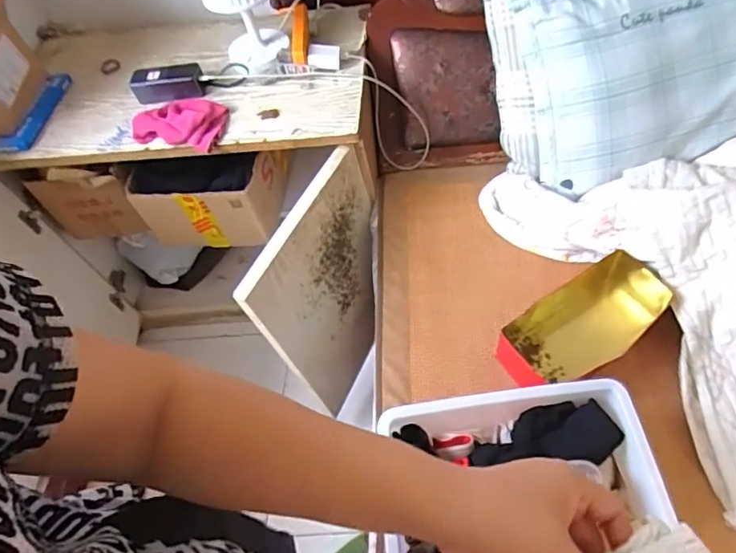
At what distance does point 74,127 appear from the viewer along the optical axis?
1062mm

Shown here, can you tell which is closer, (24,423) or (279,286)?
(24,423)

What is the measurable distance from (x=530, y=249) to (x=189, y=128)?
2.243ft

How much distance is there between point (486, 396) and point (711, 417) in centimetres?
36.2

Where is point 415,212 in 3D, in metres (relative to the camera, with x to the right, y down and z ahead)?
(0.102, -0.137, 1.095)

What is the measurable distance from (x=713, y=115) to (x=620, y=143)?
0.172 metres

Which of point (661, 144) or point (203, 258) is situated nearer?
point (661, 144)

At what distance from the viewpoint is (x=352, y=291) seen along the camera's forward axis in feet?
3.794

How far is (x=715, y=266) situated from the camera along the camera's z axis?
2.647 feet

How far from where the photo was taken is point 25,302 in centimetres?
30.3

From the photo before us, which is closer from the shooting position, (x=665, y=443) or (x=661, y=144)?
(x=665, y=443)

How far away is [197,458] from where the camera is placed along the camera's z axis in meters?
0.364

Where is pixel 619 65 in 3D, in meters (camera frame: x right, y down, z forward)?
(0.435, -0.365, 0.845)

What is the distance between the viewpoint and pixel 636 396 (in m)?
0.856

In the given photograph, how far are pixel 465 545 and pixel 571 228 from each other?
0.723 metres

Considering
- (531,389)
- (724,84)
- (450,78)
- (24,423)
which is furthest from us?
(450,78)

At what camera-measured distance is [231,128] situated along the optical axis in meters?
0.991

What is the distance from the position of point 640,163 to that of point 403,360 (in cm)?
56.5

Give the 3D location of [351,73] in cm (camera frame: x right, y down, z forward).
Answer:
(-3.2, -40.7, 102.7)

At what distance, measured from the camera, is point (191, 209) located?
1098 millimetres

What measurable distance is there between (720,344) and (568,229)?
12.06 inches

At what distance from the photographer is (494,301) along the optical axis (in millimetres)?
959

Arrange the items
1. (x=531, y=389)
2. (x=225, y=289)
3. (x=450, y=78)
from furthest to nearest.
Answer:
1. (x=225, y=289)
2. (x=450, y=78)
3. (x=531, y=389)
